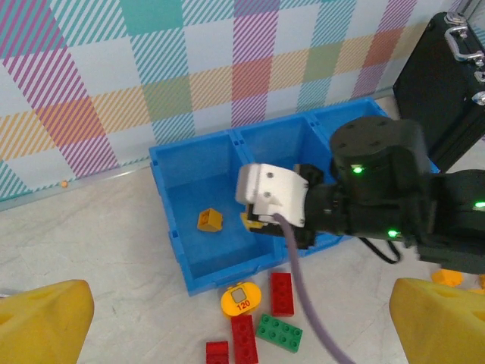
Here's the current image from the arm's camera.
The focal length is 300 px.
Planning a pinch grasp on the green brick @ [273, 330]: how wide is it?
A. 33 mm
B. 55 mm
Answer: A
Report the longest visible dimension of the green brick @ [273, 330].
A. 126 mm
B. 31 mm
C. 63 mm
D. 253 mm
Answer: C
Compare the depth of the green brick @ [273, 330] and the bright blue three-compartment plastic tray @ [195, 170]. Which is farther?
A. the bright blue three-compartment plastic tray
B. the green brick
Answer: A
